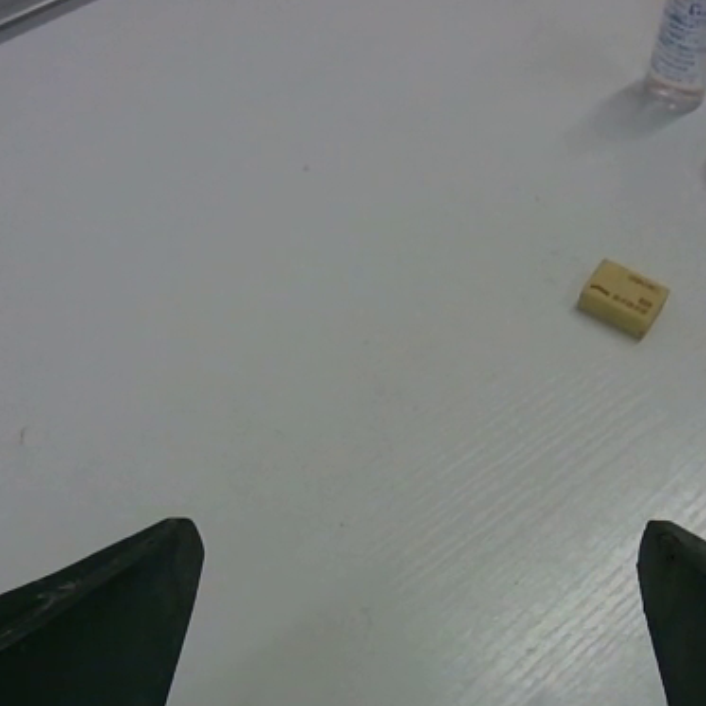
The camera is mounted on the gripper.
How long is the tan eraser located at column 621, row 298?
Roughly 1.3 in

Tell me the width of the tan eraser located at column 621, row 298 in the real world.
Roughly 0.9 in

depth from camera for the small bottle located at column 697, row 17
Roughly 12.9 in

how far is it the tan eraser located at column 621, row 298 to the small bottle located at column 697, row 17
Roughly 5.5 in

